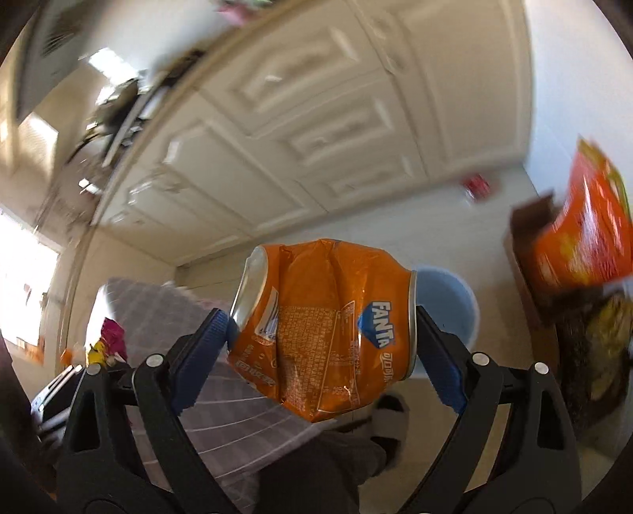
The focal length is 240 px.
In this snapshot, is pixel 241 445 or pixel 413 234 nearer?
pixel 241 445

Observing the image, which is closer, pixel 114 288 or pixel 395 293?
pixel 395 293

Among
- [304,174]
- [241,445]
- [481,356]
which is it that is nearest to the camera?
[481,356]

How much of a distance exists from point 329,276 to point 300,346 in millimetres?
32

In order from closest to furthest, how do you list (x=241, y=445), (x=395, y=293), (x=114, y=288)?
(x=395, y=293)
(x=241, y=445)
(x=114, y=288)

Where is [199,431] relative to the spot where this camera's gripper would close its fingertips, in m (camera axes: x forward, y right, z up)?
(0.073, -0.143, -0.187)

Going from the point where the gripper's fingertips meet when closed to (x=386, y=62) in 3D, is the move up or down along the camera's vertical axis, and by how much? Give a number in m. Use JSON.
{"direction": "up", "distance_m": 0.445}

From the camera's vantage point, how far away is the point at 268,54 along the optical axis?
0.408 metres

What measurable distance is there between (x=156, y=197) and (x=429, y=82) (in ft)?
3.418

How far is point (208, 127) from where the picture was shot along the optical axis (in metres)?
0.583

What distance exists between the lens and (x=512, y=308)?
21.68 inches

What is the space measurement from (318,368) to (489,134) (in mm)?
803

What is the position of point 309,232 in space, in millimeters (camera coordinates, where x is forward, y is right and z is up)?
(1095, -37, 53)

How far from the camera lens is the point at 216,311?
10.3 centimetres

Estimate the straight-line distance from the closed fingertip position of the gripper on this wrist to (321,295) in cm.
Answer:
3.5

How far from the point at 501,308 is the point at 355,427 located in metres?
0.559

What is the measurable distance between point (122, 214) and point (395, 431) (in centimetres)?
146.6

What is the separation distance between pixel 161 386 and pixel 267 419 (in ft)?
0.910

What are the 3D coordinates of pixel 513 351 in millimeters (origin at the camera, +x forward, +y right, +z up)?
(494, 575, -315)

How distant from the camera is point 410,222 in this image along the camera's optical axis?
2.821 ft

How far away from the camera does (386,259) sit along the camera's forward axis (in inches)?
4.01

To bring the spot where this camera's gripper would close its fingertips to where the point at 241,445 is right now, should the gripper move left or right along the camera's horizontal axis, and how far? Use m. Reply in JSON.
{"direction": "left", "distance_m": 0.087}

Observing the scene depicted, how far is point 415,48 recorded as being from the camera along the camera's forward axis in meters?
0.374

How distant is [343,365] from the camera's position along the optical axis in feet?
0.279

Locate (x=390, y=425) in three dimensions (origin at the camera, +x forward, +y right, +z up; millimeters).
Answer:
(542, 209, -526)

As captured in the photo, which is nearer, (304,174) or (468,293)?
(468,293)

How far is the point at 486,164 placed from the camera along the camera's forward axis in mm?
663
